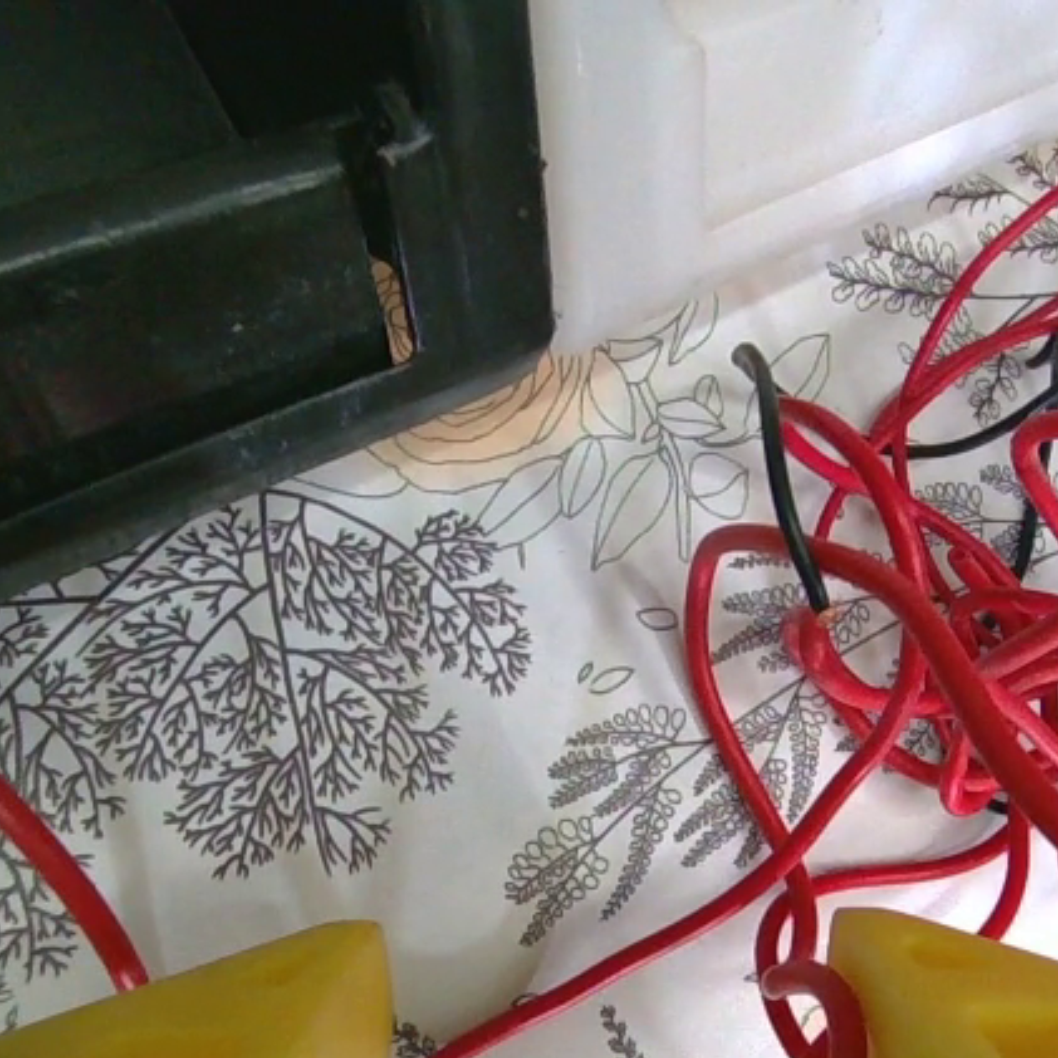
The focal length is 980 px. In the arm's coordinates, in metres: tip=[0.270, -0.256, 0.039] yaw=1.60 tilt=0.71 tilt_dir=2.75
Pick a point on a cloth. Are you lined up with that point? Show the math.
Cloth: pixel (385, 689)
Going straight down, the gripper lands at: (538, 930)
Error right in the image: about -0.018 m
Error up in the image: about 0.029 m
Image right, in the arm's axes = (cos(yaw), sin(yaw)) = (cos(1.60), sin(1.60)) = (-0.029, 1.000)
Image up, in the arm's axes = (-sin(yaw), cos(yaw)) = (-1.000, -0.029)
Move = error right * image right + error up * image up = -0.018 * (-0.029, 1.000) + 0.029 * (-1.000, -0.029) = (-0.028, -0.019) m
Target = tip + move = (0.270, -0.256) + (-0.028, -0.019) = (0.242, -0.275) m
Length of the move = sqrt((-0.028)^2 + (-0.019)^2) = 0.034 m
Lined up (within 0.02 m)? 0.034 >= 0.02, so no
